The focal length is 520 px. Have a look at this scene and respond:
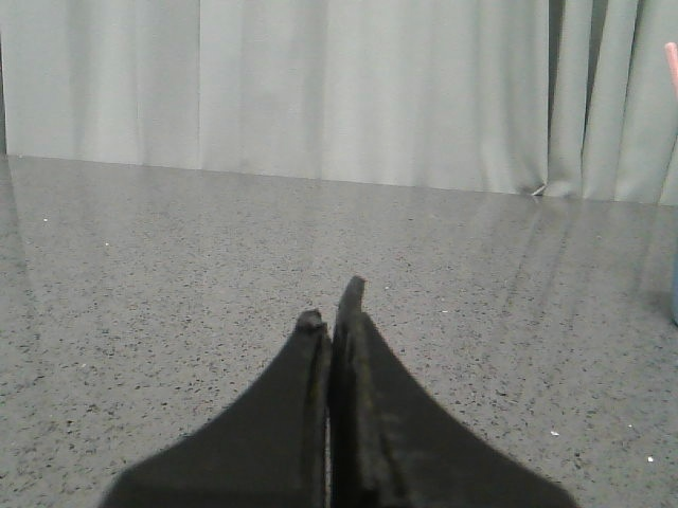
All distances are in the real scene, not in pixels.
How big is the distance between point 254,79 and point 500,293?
0.49 m

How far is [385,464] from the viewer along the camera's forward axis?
0.212ft

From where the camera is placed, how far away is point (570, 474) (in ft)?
0.79

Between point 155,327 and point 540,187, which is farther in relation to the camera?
point 540,187

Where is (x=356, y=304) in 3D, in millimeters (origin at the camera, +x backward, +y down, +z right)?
(-127, 18, 4)

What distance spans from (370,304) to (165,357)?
153 millimetres

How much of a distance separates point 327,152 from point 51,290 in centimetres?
48.5

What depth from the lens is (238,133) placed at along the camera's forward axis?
77.7cm

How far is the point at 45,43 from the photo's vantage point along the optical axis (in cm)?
74.5

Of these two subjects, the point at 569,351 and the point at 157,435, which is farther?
the point at 569,351

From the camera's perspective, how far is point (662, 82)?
750 millimetres

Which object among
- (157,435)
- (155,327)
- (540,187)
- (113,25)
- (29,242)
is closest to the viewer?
(157,435)

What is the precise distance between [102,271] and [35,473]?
0.22 meters

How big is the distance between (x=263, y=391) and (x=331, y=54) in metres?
0.72

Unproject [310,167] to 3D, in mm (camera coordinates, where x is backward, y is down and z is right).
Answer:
(-801, -97, -45)

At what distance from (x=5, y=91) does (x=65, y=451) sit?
71.6 centimetres

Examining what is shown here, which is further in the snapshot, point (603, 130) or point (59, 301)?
point (603, 130)

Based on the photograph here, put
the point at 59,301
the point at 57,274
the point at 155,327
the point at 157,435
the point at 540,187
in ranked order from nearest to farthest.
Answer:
the point at 157,435
the point at 155,327
the point at 59,301
the point at 57,274
the point at 540,187

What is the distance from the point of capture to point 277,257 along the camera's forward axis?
474 mm

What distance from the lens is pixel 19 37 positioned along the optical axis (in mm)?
741

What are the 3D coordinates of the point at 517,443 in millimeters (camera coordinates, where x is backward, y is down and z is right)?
(-257, 105, 87)

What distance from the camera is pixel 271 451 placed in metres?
0.07

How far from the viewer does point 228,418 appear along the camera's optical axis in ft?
0.24
